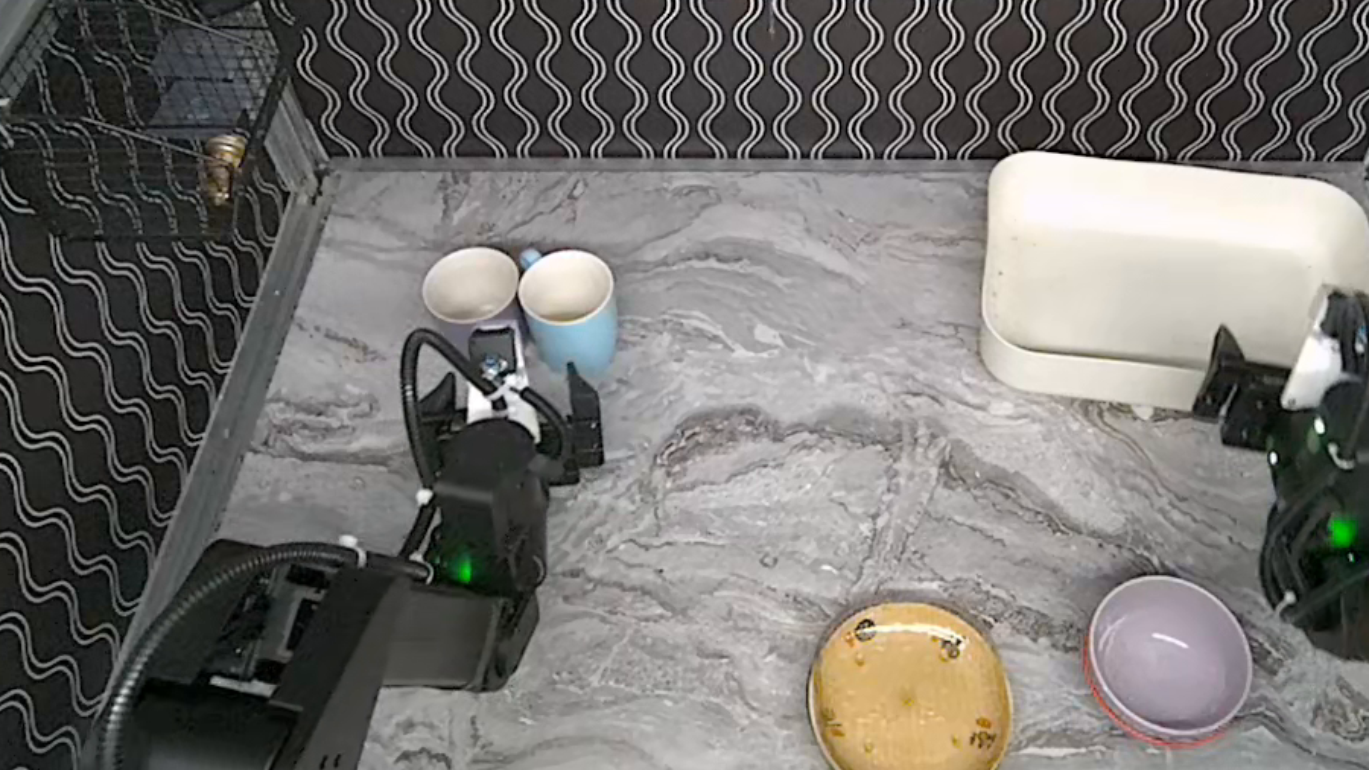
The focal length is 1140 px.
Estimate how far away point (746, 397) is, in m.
1.046
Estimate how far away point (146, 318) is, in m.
0.971
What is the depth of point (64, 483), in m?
0.863
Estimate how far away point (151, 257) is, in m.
0.981
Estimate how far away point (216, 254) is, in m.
1.095
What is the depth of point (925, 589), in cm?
93.1
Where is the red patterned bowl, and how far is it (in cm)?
(1118, 717), 80.3 cm
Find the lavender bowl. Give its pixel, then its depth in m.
(1168, 656), 0.857 m
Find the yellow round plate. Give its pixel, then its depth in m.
(911, 705), 0.847 m
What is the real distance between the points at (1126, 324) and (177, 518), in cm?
91.6
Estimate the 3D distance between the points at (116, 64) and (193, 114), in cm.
13.3
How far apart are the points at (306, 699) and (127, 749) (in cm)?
7.1
